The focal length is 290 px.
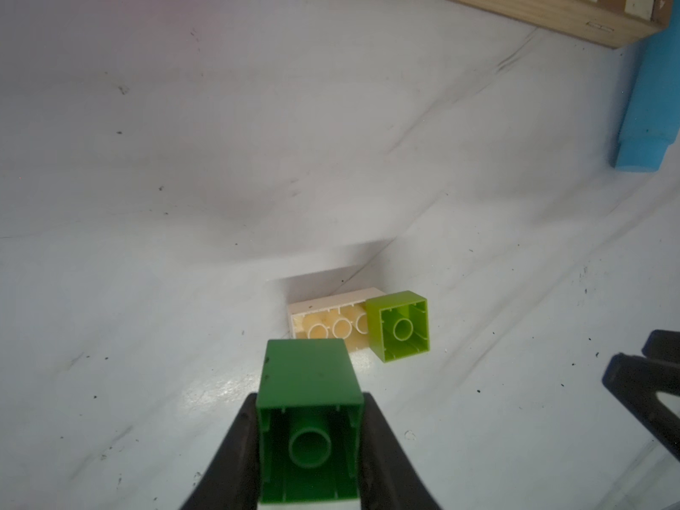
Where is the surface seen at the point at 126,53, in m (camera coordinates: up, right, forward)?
(0.102, -0.115, 0.141)

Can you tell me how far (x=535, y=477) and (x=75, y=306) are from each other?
0.393 meters

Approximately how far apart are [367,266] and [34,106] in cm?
20.5

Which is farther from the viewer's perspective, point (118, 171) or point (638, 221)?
point (638, 221)

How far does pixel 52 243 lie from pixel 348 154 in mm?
177

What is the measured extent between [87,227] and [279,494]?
15.8cm

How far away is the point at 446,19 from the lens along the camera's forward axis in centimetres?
19.7

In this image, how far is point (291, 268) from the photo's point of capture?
18.4 centimetres

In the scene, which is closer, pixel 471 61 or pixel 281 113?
pixel 281 113

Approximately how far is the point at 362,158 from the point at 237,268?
10.5 centimetres

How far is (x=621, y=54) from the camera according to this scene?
25.0 centimetres

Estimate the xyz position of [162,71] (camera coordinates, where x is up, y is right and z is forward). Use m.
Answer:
(0.095, -0.098, 0.147)

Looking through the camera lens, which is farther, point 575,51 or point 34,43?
point 575,51

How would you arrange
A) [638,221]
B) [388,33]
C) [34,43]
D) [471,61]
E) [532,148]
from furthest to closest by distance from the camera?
[638,221], [532,148], [471,61], [388,33], [34,43]

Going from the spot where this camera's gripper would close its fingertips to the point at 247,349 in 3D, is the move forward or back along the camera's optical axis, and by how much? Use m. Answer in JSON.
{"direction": "forward", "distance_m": 0.087}

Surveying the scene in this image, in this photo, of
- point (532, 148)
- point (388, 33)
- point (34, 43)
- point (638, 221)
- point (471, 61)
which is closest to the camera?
point (34, 43)

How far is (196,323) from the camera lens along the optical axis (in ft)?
0.558

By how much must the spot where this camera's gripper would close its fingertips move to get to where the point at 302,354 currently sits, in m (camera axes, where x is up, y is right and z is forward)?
(0.013, -0.005, 0.014)

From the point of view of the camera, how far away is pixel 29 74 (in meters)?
0.128

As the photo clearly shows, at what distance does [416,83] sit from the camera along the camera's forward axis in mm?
195

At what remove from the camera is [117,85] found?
0.141 m

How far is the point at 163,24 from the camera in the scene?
5.68 inches

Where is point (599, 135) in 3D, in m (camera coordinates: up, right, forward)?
(0.091, 0.209, 0.253)

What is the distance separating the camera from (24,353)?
143 millimetres

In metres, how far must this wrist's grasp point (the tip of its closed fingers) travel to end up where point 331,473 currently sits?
0.018

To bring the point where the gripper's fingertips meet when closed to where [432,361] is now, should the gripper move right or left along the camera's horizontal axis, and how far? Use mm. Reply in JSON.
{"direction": "right", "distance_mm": 80}

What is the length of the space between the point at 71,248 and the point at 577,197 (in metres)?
0.360
